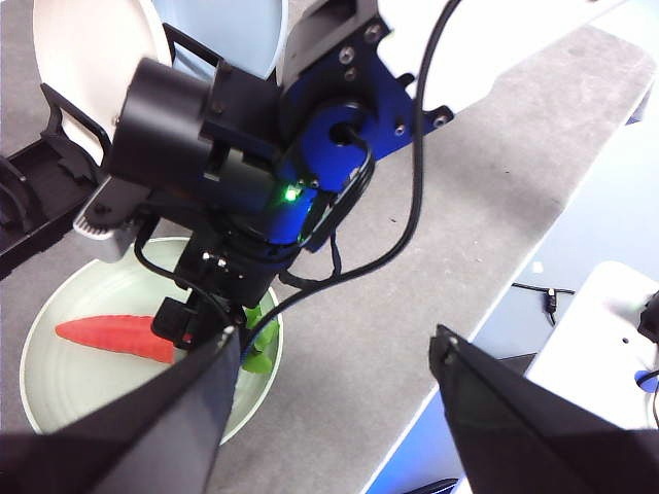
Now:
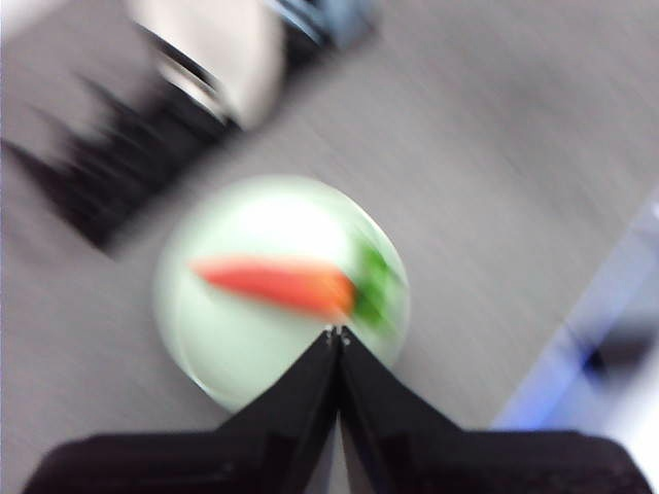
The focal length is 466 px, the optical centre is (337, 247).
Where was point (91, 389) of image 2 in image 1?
out of view
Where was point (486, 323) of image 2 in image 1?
[359, 362]
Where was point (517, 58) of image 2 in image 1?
hidden
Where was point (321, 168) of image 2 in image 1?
hidden
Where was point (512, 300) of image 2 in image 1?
[383, 338]
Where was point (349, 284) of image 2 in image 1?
hidden
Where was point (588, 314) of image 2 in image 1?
hidden
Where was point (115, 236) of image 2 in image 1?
out of view
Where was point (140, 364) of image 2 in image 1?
out of view
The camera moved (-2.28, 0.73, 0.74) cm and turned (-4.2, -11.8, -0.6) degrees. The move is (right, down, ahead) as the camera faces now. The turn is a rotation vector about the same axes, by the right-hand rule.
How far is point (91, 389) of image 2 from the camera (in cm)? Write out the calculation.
In image 1: out of view, so can't triangulate
Estimated depth ≈ 39.5 cm
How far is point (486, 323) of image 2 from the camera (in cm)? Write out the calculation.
In image 1: (359, 362)
Lens distortion: small
Corrected for the turn = (359, 362) rotated by (4.2, 11.8, 0.6) degrees = (455, 330)
Shift in x = 455 − 486 = -31 px
Pixels from centre = 455 − 337 = 118 px
Depth = (focal length × move right − pixels from centre × move ahead) ÷ shift = (466 × (-2.28) − 118 × 0.74) ÷ (-31) = (-1062.48 − 87.32) ÷ (-31) = -1149.8 ÷ (-31) = 37.1 cm
